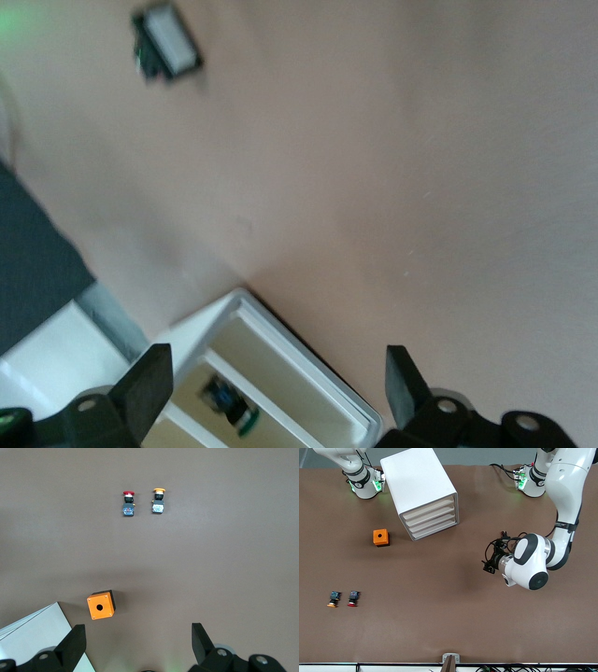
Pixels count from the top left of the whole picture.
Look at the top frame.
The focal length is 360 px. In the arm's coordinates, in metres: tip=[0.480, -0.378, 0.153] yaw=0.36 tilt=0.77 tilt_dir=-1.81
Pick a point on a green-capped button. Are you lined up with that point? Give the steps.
Green-capped button: at (229, 408)
Where the gripper would land if lowered straight down: (389, 188)
Error right in the image ≈ -0.127 m
Error up in the image ≈ -0.307 m
Image right, in the arm's axes = (cos(yaw), sin(yaw)) = (cos(0.36), sin(0.36)) = (0.936, 0.352)
Image up, in the arm's axes = (-sin(yaw), cos(yaw)) = (-0.352, 0.936)
Move = error right × image right + error up × image up = -0.127 × (0.936, 0.352) + (-0.307) × (-0.352, 0.936) = (-0.011, -0.332) m
Goal = tip + move = (0.480, -0.378) + (-0.011, -0.332) = (0.469, -0.710) m
Distance to move = √((-0.011)² + (-0.332)²) = 0.332 m
Lined up (within 0.02 m)? 0.332 ≥ 0.02, so no
